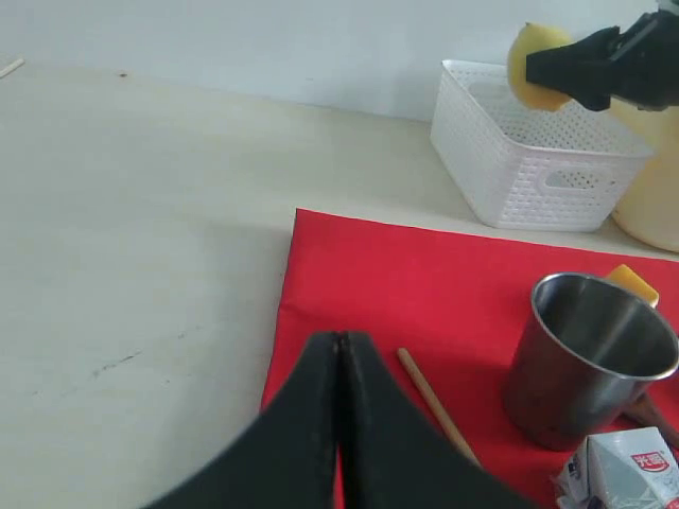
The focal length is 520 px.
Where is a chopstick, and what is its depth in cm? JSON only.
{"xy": [416, 375], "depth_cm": 32.6}
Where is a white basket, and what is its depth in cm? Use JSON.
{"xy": [528, 169], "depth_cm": 44.7}
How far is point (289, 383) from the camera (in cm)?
9.1
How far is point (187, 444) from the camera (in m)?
0.278
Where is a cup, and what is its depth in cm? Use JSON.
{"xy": [595, 345], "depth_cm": 31.9}
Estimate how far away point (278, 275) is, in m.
0.396
